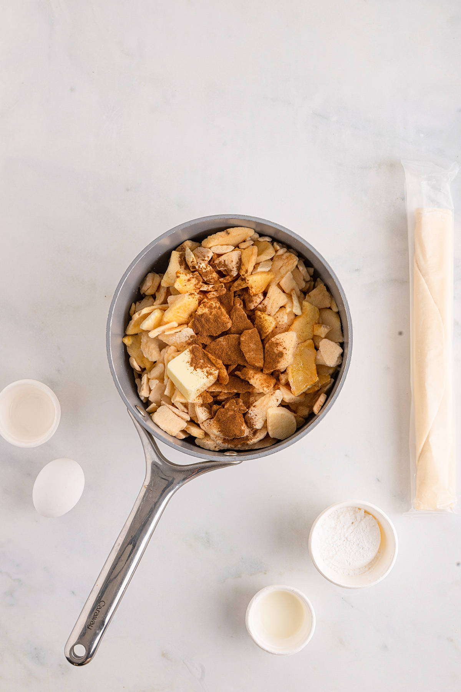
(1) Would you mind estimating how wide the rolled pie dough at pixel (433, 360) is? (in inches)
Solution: 1.5 inches.
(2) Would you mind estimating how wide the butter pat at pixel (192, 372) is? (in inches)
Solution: 1.6 inches.
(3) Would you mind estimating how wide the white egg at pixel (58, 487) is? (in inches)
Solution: 1.7 inches.
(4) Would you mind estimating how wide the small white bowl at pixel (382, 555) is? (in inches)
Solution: 3.1 inches.
